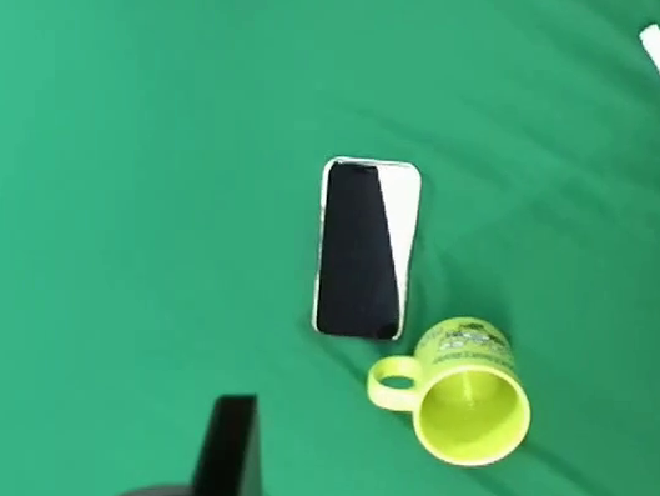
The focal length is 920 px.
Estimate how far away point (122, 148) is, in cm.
71.6
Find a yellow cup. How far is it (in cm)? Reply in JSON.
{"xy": [464, 399], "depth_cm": 74.7}
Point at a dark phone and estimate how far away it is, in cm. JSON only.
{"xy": [359, 284], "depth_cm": 74.3}
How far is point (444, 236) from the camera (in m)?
0.731
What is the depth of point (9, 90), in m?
0.703
